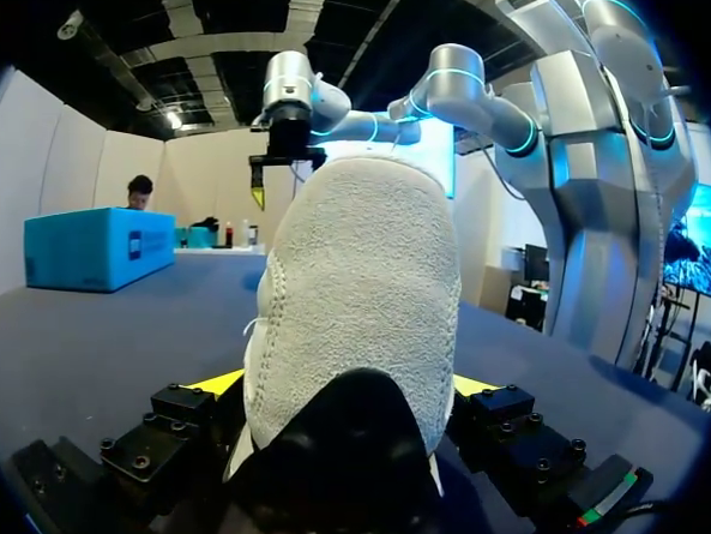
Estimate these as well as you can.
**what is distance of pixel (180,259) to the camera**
About 68.2 centimetres

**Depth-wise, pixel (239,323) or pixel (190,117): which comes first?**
Pixel (239,323)

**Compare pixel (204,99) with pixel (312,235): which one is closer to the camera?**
Pixel (312,235)

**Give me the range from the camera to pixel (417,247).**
About 6.3 centimetres

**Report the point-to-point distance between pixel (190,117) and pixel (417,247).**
About 551.8 centimetres

